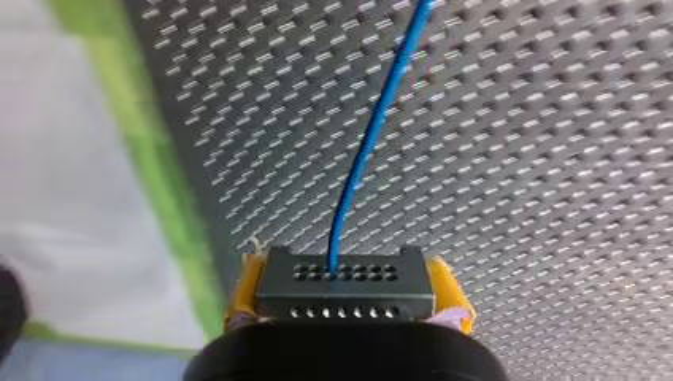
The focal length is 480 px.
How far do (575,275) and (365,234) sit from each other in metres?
0.181

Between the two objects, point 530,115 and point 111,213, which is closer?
point 530,115

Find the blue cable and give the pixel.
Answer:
[369,143]

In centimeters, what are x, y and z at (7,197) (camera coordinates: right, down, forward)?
(-33.2, -0.6, 48.1)

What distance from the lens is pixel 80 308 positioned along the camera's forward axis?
0.606 metres

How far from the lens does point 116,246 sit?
19.54 inches

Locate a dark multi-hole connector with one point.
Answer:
(345,284)

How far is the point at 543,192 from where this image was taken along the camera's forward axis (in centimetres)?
35.3

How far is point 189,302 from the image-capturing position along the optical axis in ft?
1.771

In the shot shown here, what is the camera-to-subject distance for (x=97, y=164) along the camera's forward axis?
41.5cm

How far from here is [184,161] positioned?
0.391m

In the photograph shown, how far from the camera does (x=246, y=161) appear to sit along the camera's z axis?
0.380m

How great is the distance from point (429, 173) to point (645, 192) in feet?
0.493

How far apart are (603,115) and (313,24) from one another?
19.1cm

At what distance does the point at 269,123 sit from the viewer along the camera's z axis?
35.1 centimetres

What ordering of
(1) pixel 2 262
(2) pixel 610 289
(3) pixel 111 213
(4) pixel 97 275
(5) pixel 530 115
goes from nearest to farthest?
(5) pixel 530 115
(2) pixel 610 289
(3) pixel 111 213
(4) pixel 97 275
(1) pixel 2 262

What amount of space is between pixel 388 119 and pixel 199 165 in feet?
0.533

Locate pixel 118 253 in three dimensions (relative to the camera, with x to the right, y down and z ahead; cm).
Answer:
(-23.1, 5.2, 50.3)

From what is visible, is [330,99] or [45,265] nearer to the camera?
[330,99]
